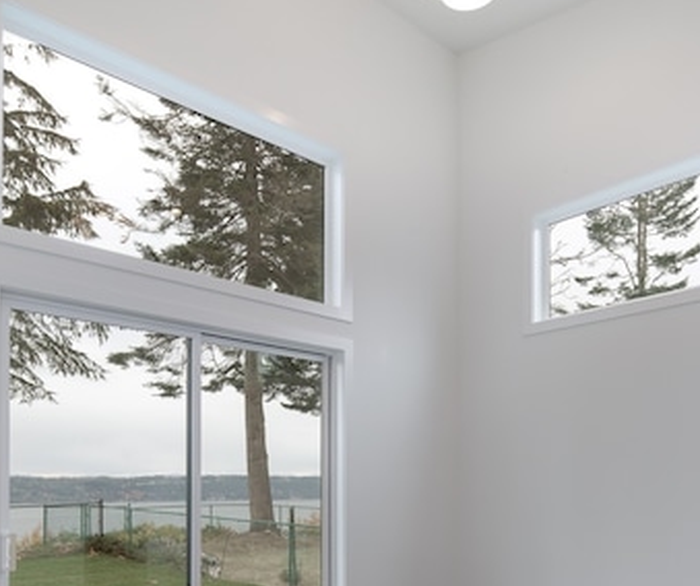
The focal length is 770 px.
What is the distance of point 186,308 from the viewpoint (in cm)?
439

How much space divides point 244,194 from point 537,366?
2.40m

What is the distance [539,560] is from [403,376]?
5.36 feet

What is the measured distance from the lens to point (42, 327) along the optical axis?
155 inches

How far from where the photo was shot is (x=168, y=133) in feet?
15.3

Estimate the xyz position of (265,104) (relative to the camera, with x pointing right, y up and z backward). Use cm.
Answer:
(-53, 117, -502)

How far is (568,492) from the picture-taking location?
206 inches

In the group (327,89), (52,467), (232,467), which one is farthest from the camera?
(327,89)

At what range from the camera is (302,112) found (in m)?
5.25

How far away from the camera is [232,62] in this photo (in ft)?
16.0

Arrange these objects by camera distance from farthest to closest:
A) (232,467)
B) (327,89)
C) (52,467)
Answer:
(327,89) > (232,467) > (52,467)

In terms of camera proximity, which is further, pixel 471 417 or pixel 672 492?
pixel 471 417

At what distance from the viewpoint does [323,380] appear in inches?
208

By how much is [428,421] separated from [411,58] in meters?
2.80

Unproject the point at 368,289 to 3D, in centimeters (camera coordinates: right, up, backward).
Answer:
(13, 1, -550)

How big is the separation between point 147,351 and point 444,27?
3541 millimetres

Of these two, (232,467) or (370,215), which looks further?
(370,215)

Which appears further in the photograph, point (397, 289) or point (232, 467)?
point (397, 289)

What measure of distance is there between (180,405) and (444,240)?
2700mm

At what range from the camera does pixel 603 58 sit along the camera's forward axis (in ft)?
18.4

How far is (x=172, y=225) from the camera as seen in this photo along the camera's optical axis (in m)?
4.55

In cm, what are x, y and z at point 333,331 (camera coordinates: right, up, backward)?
(-11, -27, -521)

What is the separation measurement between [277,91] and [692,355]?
3.11m
